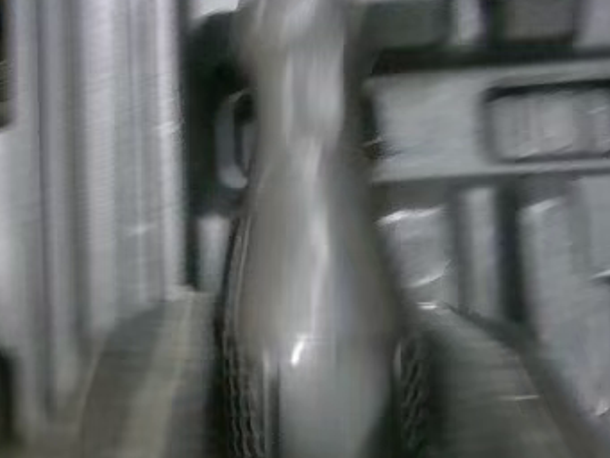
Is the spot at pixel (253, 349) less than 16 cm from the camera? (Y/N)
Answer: Y
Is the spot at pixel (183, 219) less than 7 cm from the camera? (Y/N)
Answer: N
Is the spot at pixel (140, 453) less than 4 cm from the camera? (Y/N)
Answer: N
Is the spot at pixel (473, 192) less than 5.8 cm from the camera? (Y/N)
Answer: N
